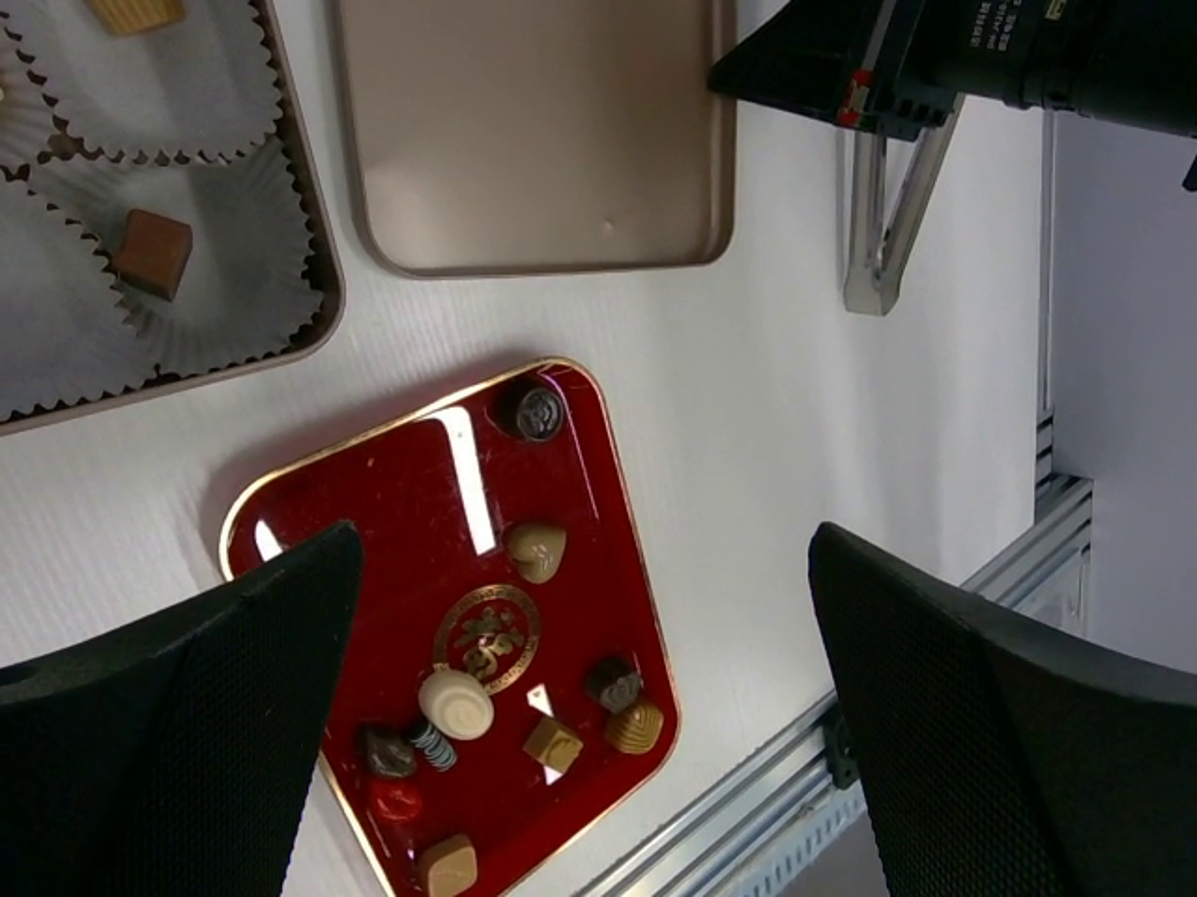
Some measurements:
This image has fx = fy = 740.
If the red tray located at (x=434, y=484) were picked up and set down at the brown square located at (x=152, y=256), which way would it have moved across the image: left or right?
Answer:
Left.
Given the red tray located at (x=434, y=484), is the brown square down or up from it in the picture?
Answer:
Up.
